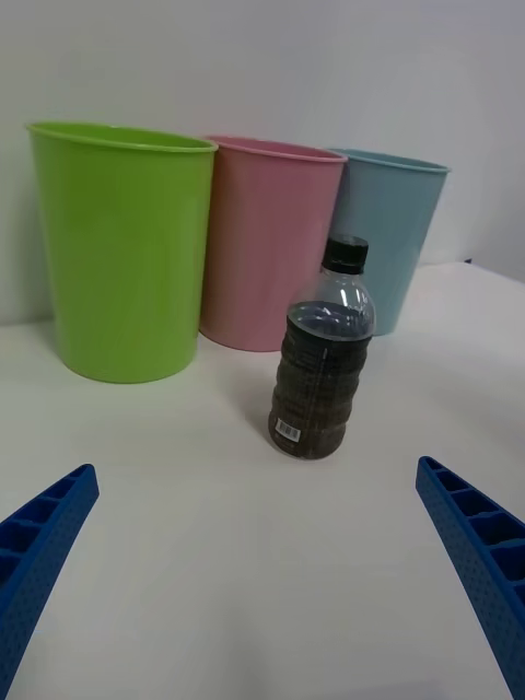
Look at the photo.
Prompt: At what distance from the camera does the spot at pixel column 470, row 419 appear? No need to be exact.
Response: about 45cm

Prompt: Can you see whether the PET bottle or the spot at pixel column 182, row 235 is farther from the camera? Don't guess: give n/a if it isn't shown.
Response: the spot at pixel column 182, row 235

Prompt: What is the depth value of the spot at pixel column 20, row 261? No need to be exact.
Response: about 48cm

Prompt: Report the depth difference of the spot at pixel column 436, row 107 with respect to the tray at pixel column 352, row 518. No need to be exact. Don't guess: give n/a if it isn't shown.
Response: n/a

